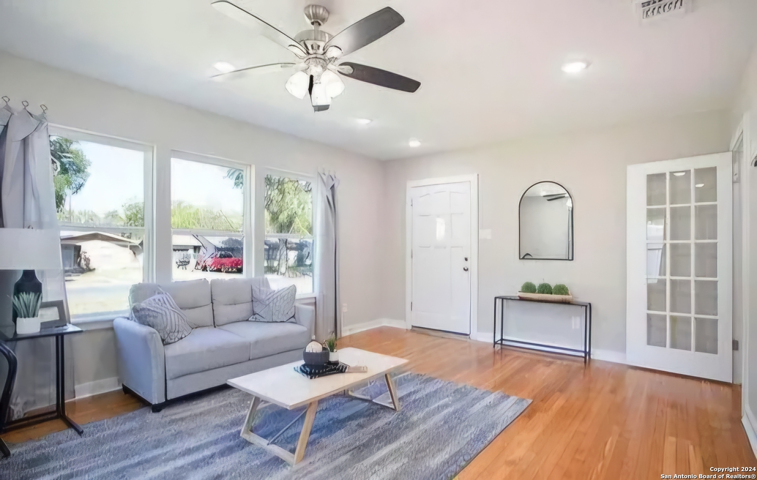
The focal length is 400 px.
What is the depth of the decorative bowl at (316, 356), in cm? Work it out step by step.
Endpoints: (303, 357), (329, 356)
True size ≈ 16.9 cm
Size in pixels = √((329 − 303)² + (357 − 356)²) = 26 px
Depth = focal length × true size / size in pixels = 400 × 16.9 / 26 = 260.0 cm
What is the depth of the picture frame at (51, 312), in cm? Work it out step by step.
Endpoints: (53, 300), (53, 327)
True size ≈ 18.5 cm
Size in pixels = 327 − 300 = 27 px
Depth = focal length × true size / size in pixels = 400 × 18.5 / 27 = 274.1 cm
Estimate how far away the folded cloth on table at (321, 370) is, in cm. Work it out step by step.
Endpoints: (294, 370), (349, 366)
True size ≈ 34.8 cm
Size in pixels = √((349 − 294)² + (370 − 366)²) = 55 px
Depth = focal length × true size / size in pixels = 400 × 34.8 / 55 = 253.1 cm
